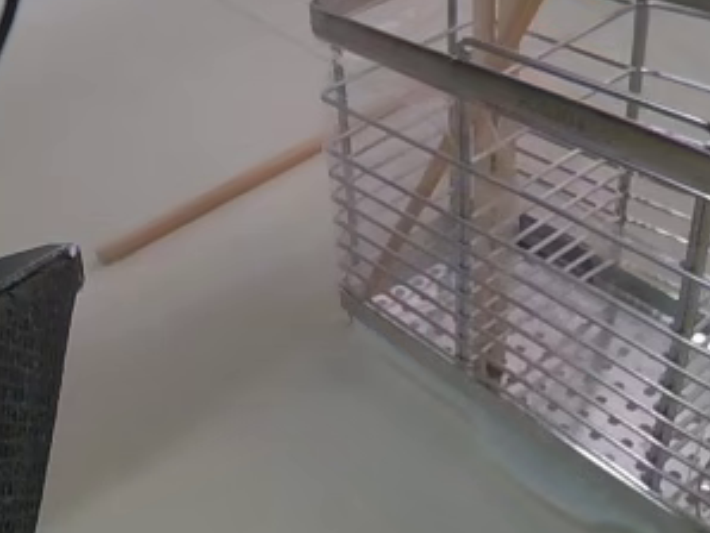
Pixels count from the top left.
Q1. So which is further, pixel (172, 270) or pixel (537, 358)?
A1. pixel (172, 270)

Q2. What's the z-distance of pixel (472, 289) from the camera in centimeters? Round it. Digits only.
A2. 32

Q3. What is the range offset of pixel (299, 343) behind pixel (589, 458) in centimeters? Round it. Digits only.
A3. 6

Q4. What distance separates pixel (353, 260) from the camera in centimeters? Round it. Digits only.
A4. 38

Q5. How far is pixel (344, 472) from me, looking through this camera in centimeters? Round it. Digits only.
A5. 33

